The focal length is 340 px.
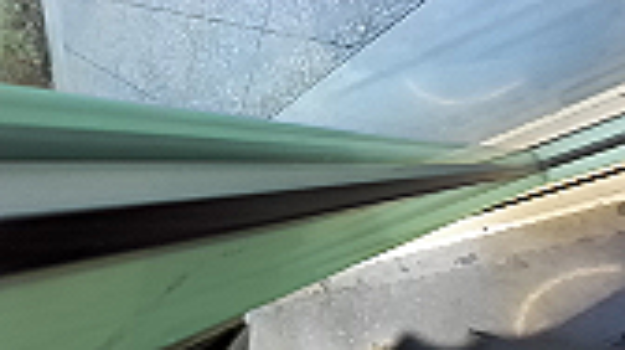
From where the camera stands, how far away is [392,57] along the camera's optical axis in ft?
3.295

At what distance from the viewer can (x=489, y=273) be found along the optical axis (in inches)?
35.22

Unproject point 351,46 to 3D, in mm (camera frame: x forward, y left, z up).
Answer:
(1057, -125, 404)

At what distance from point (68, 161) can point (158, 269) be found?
62 mm

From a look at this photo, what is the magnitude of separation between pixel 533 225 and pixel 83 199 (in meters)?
0.948

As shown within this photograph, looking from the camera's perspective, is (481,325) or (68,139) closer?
(68,139)

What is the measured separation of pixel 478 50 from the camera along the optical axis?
2.943ft

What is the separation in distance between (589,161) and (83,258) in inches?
30.05

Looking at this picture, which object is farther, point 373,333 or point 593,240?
point 373,333

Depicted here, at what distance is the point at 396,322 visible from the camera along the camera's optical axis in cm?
107.8

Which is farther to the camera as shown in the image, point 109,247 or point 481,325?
point 481,325

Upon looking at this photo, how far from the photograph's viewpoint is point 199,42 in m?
1.366

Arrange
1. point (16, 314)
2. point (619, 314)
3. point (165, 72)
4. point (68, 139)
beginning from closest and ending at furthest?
1. point (16, 314)
2. point (68, 139)
3. point (619, 314)
4. point (165, 72)

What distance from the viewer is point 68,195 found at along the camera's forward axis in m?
0.128

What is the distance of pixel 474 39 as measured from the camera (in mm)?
895

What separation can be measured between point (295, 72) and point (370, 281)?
0.763m

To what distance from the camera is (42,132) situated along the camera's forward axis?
0.500 feet

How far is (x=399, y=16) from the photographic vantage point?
0.972 meters

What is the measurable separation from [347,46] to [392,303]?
834 millimetres

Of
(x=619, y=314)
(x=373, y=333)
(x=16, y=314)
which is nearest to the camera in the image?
(x=16, y=314)

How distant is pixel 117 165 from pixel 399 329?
43.45 inches

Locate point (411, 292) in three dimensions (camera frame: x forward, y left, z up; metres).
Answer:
(1.039, -0.307, -0.363)

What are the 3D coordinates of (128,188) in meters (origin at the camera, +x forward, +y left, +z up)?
(0.148, 0.081, -0.006)
